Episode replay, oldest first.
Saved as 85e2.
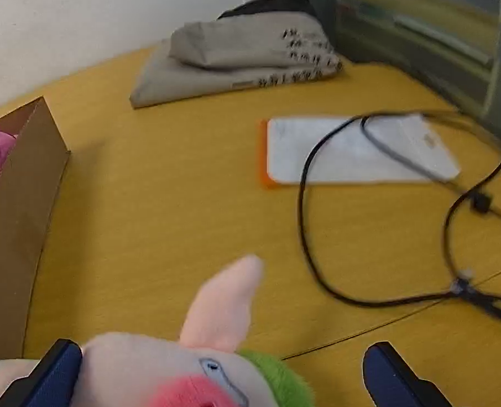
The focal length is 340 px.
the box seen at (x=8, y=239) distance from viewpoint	21.0 centimeters
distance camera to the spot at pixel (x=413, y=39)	43.7 centimeters
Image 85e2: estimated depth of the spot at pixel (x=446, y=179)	26.7 centimeters
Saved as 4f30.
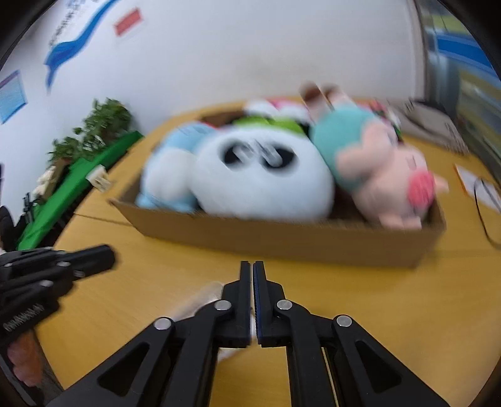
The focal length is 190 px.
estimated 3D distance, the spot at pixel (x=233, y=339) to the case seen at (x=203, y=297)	15.1 centimeters
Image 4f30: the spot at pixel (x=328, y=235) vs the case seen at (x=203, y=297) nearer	the spot at pixel (x=328, y=235)
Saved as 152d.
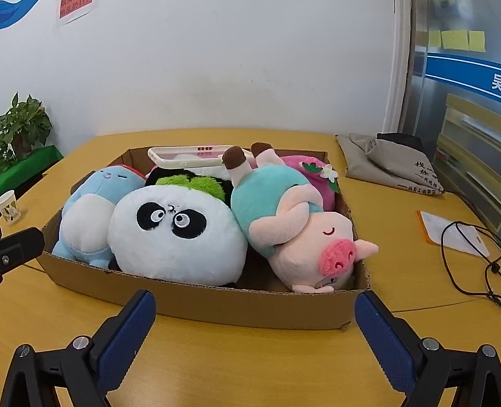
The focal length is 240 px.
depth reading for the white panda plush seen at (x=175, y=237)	21.9 centimeters
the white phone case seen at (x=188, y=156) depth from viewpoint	31.8 centimeters
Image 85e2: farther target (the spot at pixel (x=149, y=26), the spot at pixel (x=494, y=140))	the spot at pixel (x=149, y=26)
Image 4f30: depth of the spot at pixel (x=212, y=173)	18.2 centimeters
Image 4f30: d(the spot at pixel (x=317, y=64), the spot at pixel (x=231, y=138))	76.0 centimeters
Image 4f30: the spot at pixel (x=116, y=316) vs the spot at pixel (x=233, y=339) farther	the spot at pixel (x=116, y=316)
